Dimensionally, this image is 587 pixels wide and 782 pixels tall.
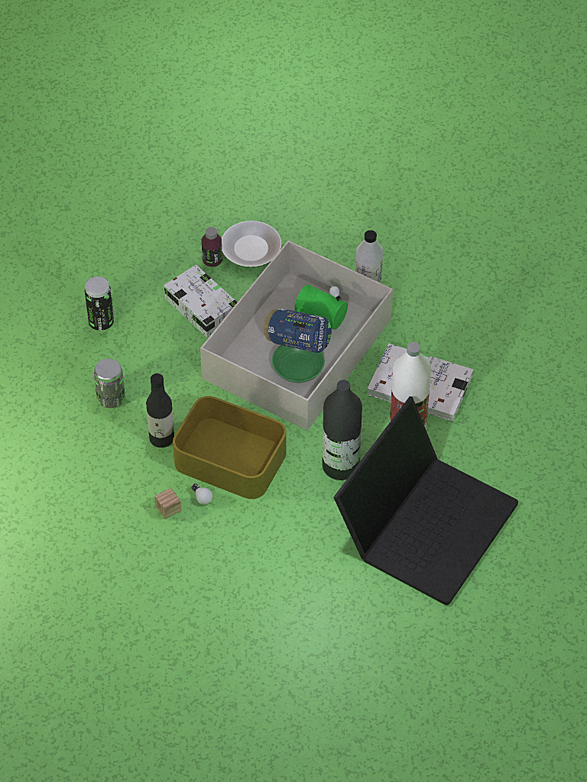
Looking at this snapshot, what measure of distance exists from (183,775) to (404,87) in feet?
6.98

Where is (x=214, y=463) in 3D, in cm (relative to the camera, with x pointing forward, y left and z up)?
(480.0, 18.2, -16.8)

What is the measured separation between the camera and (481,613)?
4660 mm

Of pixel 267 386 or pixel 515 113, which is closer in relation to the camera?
pixel 267 386

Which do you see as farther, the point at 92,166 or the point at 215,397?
the point at 92,166

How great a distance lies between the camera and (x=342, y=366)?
4.99 metres

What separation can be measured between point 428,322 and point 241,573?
0.86 metres

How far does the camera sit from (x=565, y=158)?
550.0 centimetres

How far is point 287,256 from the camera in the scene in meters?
5.20

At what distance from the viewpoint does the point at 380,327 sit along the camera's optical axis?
16.794 ft

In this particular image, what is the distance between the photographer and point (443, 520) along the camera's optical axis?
479.5 centimetres

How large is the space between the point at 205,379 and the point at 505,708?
111.8 cm

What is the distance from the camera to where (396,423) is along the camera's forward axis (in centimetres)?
474.3

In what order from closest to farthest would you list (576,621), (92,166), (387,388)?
(576,621), (387,388), (92,166)

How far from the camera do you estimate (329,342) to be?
5.12 metres

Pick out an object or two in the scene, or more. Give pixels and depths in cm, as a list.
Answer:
- bottle (411, 381): 475.5 cm

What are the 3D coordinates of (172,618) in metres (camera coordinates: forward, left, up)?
(4.652, 0.271, -0.508)

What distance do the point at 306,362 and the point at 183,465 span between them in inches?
17.28
